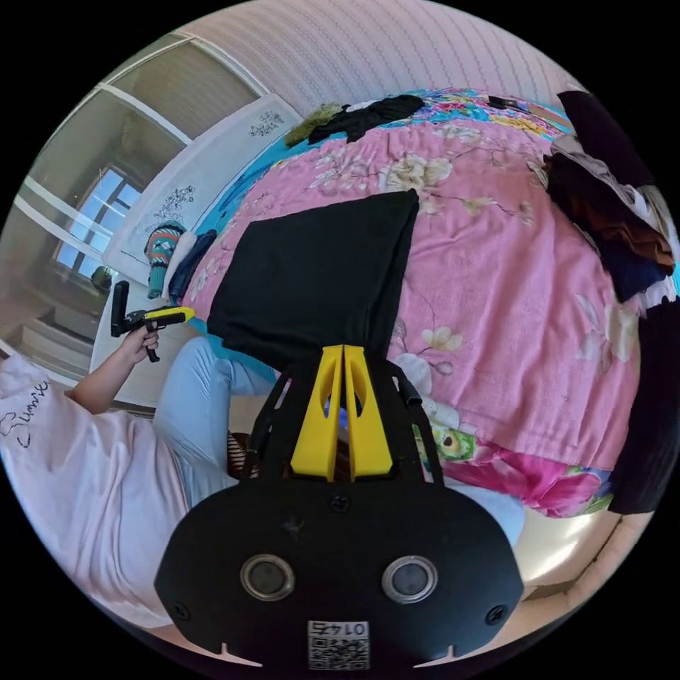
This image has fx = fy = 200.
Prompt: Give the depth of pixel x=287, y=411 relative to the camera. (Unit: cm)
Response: Pixel x=287, y=411 sits about 7.6 cm away.

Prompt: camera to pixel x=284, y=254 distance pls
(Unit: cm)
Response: It's roughly 33.4 cm from the lens.

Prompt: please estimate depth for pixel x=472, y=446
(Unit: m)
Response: Its depth is about 0.163 m.

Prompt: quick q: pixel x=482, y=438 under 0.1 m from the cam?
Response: no

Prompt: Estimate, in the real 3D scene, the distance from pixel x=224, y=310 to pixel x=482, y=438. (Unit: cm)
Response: Around 50.6 cm, point to point.

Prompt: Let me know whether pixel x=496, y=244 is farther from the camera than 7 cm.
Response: yes

